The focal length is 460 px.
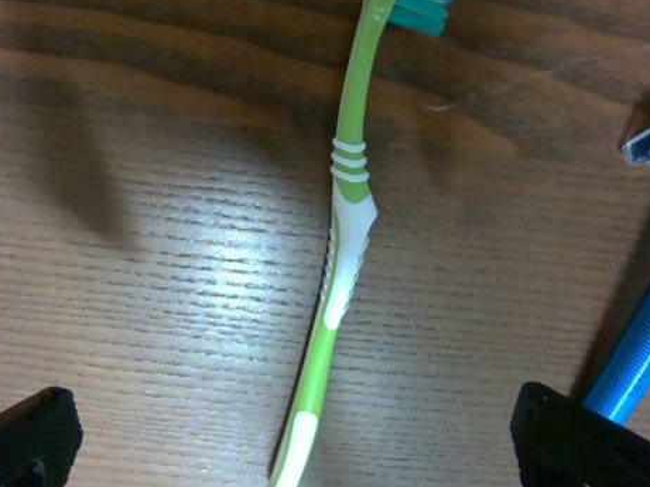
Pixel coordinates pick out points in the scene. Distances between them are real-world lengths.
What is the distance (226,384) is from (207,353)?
1.4 cm

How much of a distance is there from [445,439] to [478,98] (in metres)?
0.116

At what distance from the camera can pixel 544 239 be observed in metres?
0.136

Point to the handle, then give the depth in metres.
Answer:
(288, 451), 0.147 metres

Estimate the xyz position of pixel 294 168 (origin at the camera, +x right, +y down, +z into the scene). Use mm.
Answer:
(-8, -20, 120)

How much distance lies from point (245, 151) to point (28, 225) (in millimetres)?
63

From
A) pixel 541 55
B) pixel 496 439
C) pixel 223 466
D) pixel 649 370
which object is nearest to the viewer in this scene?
pixel 496 439

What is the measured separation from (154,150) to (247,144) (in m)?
0.024

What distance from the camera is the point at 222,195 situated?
12.1 centimetres

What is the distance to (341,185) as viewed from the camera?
0.372ft

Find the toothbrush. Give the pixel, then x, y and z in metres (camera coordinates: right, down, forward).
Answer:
[334, 274], at (0.002, 0.008, 0.122)

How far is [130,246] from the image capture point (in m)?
0.123

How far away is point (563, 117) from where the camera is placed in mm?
123

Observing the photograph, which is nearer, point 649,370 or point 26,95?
point 26,95

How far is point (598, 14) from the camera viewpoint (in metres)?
0.113

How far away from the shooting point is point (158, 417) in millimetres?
149

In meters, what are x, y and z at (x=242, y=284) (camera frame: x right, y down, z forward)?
(-0.024, 0.012, 0.132)

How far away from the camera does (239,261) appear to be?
0.129m

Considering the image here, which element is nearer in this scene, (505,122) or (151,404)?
(505,122)
